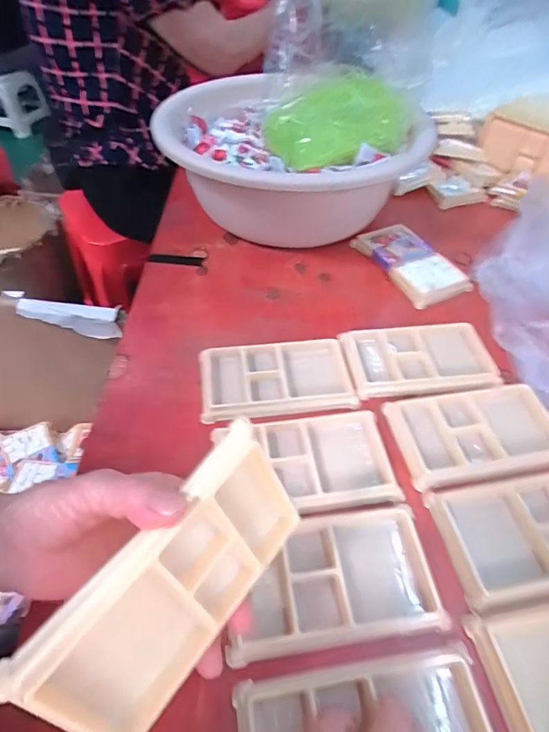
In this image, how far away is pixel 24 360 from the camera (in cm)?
64.1

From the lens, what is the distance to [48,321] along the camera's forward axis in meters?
0.539

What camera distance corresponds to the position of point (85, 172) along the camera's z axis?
88.9 centimetres

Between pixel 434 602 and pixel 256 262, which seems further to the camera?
pixel 256 262

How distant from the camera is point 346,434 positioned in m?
0.341

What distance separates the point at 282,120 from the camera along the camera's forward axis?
1.568 feet

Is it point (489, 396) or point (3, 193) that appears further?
point (3, 193)

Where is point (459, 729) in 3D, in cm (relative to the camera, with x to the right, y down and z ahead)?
(10.3, 20.2, 22.8)

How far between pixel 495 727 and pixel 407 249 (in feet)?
1.441

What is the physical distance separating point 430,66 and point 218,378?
0.685m

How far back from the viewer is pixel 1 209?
135.7 centimetres

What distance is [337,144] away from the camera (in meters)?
0.451

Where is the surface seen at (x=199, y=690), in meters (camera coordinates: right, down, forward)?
(-0.043, 0.186, 0.235)

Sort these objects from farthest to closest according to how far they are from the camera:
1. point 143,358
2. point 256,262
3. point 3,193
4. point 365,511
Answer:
point 3,193 → point 256,262 → point 143,358 → point 365,511

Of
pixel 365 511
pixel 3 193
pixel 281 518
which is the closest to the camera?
pixel 281 518

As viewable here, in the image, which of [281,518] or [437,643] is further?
[437,643]

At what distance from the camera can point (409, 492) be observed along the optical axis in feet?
1.036

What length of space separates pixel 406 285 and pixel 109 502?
0.384 meters

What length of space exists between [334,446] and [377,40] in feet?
1.924

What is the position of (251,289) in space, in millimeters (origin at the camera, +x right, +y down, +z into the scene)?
(-26, -89, 479)

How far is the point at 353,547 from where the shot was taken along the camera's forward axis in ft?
0.952

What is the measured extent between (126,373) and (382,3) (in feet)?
1.868

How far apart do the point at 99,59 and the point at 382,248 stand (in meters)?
0.634
